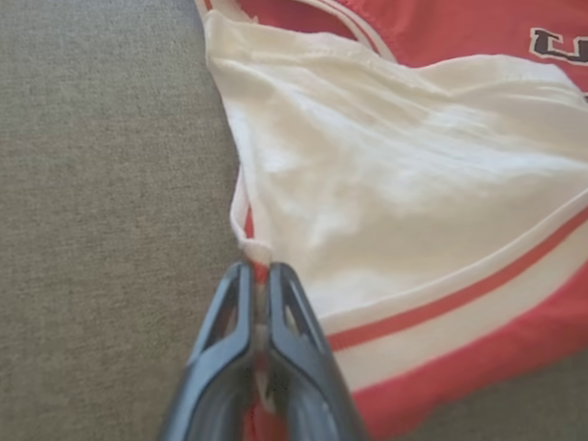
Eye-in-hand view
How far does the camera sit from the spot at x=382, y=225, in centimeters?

12.5 cm

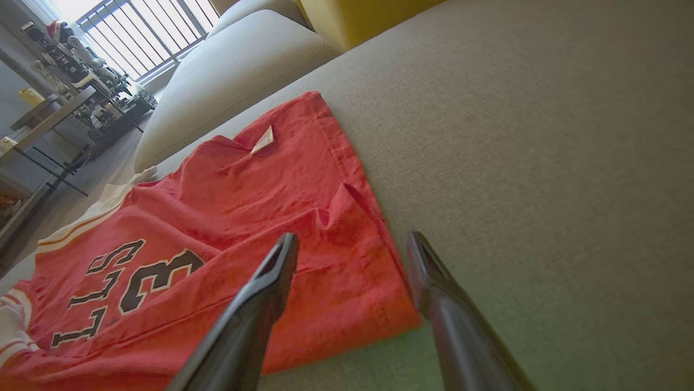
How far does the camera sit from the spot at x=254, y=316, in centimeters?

7.1 cm

